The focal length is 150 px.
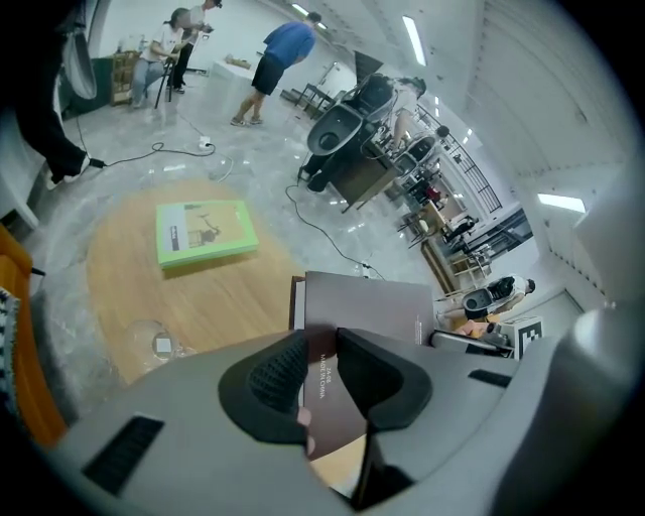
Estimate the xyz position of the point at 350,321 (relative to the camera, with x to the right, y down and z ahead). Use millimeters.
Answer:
(23, 53, 114)

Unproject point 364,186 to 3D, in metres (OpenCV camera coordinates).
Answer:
(0.468, -0.747, 1.548)

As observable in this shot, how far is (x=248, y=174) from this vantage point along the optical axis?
1.215 metres

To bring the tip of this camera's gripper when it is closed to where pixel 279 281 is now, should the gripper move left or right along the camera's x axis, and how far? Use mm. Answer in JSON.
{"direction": "left", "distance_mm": 126}

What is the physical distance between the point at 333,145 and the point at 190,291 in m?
1.334

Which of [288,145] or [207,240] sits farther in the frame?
[288,145]

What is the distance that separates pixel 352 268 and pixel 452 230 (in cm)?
510.9

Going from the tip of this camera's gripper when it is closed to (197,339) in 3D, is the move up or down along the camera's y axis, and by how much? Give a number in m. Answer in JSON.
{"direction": "down", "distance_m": 0.123}

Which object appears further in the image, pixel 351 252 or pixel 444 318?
pixel 444 318

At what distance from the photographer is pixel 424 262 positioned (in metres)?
2.950

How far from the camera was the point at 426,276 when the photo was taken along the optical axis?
104.94 inches

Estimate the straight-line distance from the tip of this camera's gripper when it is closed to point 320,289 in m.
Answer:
0.029

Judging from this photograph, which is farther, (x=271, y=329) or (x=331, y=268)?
(x=331, y=268)

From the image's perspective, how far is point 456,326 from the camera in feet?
8.205

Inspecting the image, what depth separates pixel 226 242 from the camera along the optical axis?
34.7cm

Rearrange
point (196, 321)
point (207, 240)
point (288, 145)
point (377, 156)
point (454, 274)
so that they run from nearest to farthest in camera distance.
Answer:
point (196, 321) < point (207, 240) < point (377, 156) < point (288, 145) < point (454, 274)

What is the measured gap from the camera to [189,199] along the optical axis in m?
0.341

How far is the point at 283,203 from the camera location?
129.6cm

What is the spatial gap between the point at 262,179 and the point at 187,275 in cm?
127.1

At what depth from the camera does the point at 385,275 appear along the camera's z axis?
171.7cm

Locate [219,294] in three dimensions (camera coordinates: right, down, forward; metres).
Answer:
(-0.241, 0.093, 0.316)

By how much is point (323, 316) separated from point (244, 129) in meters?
2.473

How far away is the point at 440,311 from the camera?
2.421 metres

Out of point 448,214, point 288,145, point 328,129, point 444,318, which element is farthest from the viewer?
point 448,214

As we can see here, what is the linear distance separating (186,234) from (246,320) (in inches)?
9.94

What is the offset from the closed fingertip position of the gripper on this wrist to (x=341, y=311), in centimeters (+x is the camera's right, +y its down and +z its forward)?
(0.7, -1.0, 0.3)

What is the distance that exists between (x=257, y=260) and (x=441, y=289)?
13.407 ft
